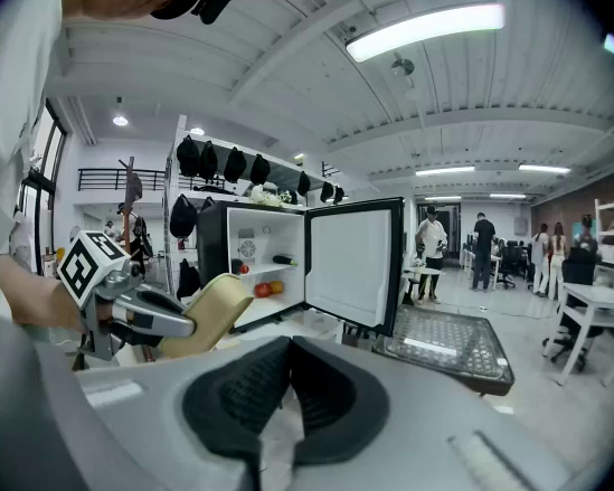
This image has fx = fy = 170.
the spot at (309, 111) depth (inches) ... 80
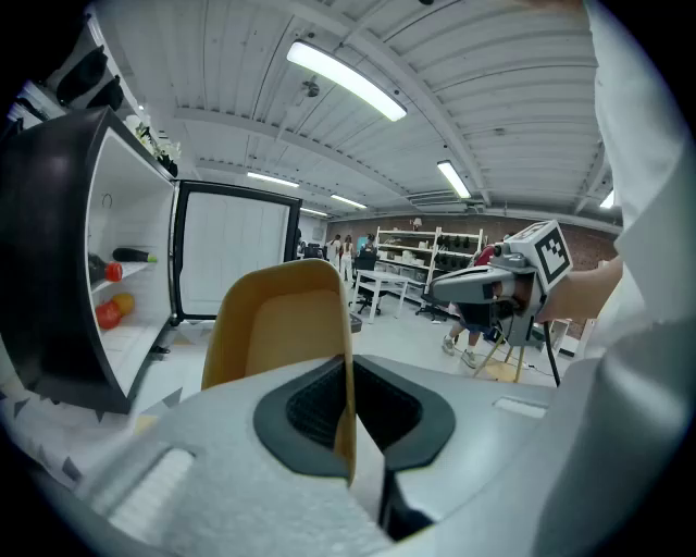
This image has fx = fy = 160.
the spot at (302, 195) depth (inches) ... 187
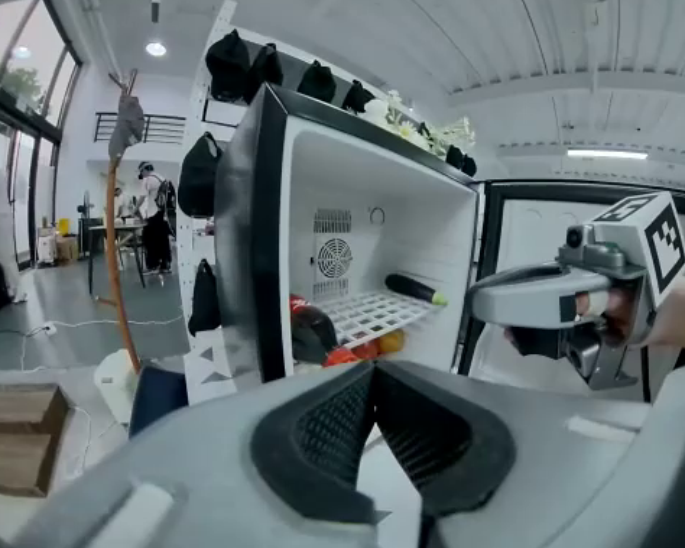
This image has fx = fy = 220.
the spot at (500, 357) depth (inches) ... 14
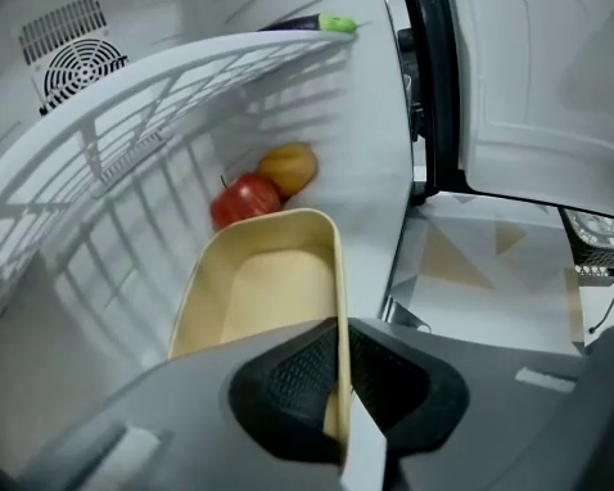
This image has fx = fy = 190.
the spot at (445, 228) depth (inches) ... 8
